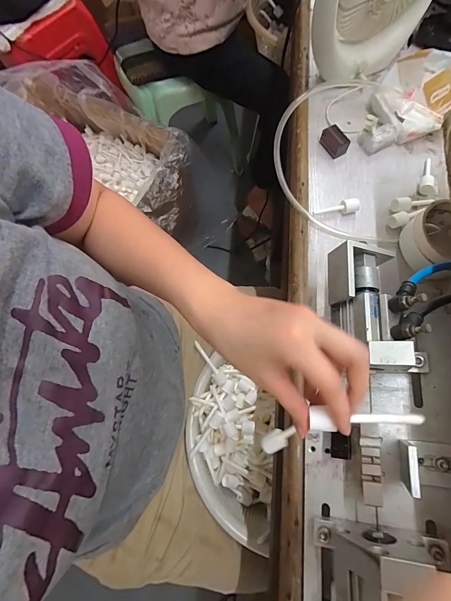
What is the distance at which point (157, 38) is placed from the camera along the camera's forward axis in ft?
2.571

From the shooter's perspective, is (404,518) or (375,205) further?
(375,205)

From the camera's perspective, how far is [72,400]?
0.226 m

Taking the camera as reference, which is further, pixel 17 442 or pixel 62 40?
pixel 62 40

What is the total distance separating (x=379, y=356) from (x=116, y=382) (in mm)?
217

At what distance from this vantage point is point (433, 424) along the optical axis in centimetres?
27.5

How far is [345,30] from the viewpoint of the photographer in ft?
1.369

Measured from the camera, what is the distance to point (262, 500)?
0.520 meters

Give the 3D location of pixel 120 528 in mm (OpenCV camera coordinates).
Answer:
(-126, 282, 404)

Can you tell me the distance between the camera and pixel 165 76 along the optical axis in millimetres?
885

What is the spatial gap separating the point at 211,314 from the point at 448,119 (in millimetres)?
308

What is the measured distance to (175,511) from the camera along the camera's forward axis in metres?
0.451

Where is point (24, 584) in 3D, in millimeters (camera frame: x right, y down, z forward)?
(-108, 156, 186)

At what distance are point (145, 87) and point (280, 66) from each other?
38.8cm

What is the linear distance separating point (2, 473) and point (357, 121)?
56.7cm

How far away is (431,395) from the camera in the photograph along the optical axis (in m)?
0.285

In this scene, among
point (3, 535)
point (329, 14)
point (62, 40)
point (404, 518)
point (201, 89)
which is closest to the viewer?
point (3, 535)

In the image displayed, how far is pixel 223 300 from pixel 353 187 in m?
0.316

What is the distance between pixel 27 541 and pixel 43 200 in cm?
21.2

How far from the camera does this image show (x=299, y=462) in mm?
316

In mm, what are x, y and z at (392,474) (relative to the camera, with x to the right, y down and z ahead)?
(160, 165, 281)

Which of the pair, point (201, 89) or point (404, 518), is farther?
point (201, 89)

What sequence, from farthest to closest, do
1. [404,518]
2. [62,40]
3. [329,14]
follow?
[62,40], [329,14], [404,518]
